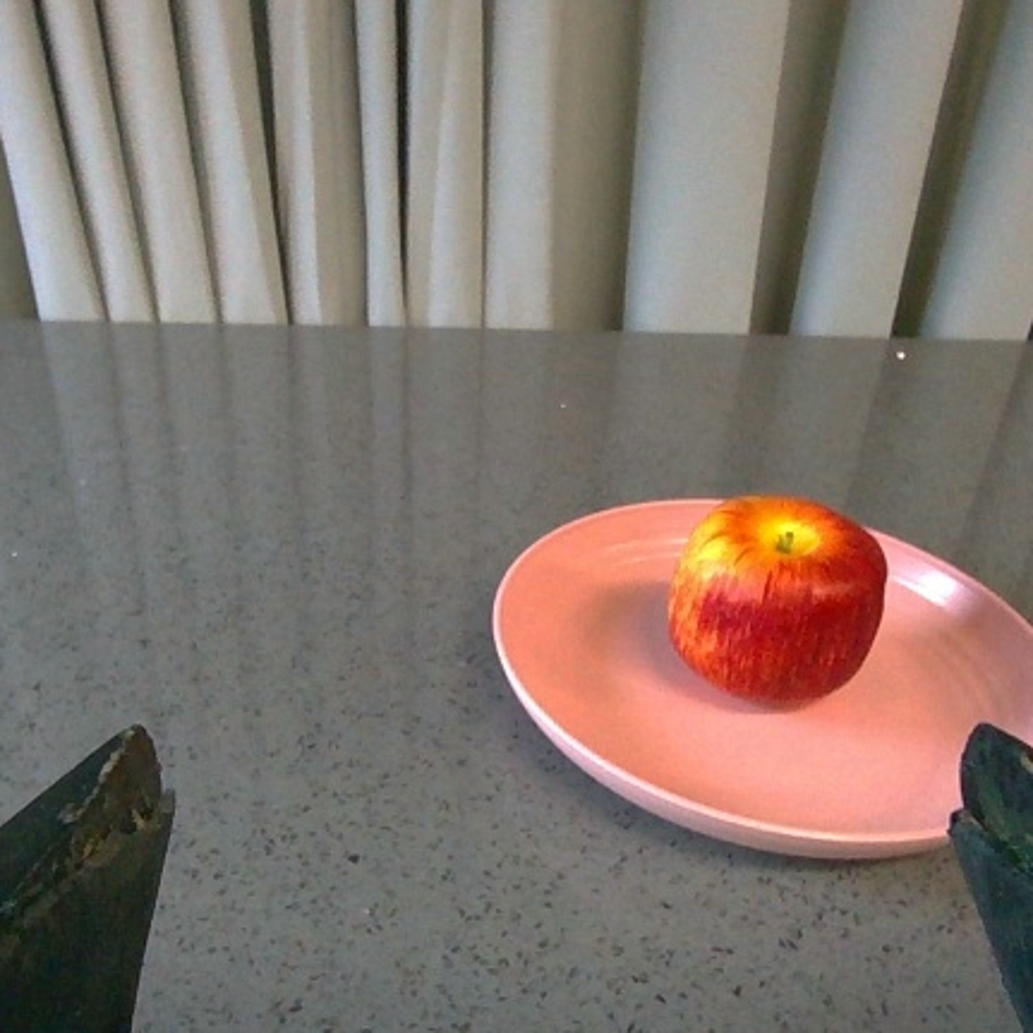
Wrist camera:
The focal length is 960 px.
The camera is separated from the plate near (818, 777) by 0.31 m.
In this image, the depth of the apple near (775, 600) is roughly 0.30 m.
To fit around the apple near (775, 600), the fingers should spread 0.07 m.
